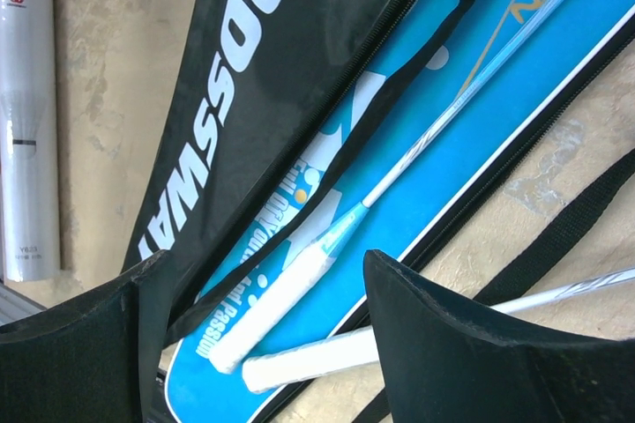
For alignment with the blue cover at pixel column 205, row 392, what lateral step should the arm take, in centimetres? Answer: 6.7 cm left
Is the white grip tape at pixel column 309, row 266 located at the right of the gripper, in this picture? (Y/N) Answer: Y
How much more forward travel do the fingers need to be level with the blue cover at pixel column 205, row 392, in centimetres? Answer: 2.1 cm
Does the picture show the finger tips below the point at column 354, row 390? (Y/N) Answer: N
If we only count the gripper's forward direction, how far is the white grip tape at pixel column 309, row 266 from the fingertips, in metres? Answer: 0.073 m
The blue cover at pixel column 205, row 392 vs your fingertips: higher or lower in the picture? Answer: lower
